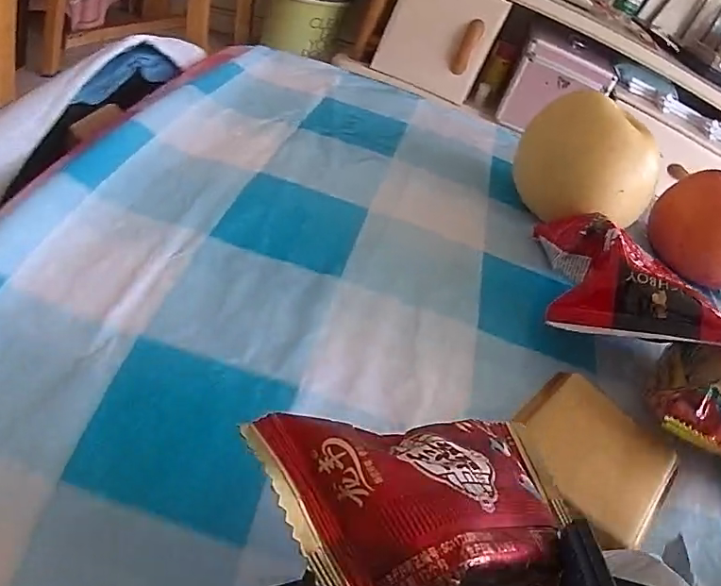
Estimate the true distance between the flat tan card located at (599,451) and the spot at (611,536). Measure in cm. 3.3
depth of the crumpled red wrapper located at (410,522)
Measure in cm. 9.4
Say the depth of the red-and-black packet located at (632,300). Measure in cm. 20.5
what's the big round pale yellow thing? a piece of fruit
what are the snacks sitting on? a table with a checked cover
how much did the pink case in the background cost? i can't tell its price from the photo.
